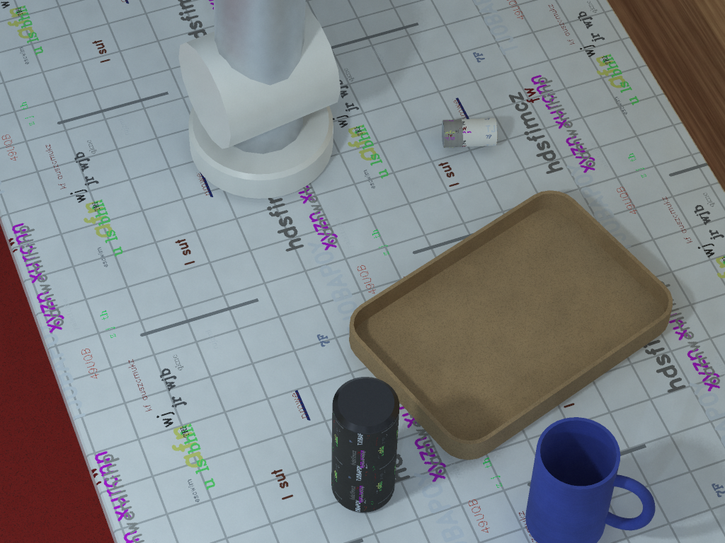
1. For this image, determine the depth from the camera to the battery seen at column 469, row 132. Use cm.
197
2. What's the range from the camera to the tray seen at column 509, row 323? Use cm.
187
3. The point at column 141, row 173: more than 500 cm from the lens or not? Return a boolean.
False
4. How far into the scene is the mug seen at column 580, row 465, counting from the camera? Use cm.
174
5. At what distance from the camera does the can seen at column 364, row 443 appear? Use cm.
166
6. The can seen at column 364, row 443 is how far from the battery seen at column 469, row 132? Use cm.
42
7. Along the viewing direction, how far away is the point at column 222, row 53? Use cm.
184
